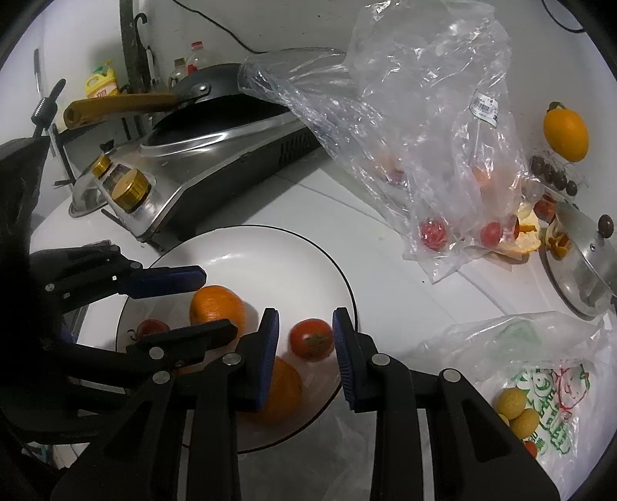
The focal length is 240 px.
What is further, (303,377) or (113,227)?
(113,227)

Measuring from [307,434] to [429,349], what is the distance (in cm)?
9.9

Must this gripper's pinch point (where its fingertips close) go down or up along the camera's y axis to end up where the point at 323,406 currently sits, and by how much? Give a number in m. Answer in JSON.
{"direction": "down", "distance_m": 0.042}

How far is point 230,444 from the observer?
44 mm

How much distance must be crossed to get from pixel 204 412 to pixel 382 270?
18.4 centimetres

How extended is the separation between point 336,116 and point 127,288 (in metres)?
0.279

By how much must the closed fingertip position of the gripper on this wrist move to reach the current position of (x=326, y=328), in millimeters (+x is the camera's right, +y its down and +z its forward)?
(12, 10, 9)

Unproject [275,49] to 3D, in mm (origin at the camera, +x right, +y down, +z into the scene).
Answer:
(-72, -495, 418)

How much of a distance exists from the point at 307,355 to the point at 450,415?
0.094m

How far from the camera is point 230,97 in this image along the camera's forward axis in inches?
11.89

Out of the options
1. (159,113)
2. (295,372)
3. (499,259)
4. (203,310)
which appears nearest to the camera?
(295,372)

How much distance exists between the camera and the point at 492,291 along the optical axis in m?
0.176

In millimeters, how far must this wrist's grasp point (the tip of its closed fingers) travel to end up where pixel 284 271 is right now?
66

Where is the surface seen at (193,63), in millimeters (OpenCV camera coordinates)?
(-303, -510, 436)

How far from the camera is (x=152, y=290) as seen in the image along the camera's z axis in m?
0.127

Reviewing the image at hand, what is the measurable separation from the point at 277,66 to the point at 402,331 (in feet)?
1.269

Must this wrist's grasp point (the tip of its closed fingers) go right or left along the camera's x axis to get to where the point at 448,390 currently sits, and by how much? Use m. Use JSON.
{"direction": "right", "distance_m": 0.045}

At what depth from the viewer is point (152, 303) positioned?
6.58 inches

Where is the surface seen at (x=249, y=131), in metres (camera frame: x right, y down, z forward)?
(-0.064, -0.139, 0.243)

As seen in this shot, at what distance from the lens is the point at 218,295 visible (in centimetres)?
14.1

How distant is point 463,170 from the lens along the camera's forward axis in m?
0.172

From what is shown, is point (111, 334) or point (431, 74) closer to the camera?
point (431, 74)

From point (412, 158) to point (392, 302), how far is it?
131mm

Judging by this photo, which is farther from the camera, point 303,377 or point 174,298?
point 174,298

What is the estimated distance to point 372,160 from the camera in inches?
9.51

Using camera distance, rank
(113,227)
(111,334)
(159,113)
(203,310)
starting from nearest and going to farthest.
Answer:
(203,310)
(111,334)
(113,227)
(159,113)

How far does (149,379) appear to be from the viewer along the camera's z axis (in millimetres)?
60
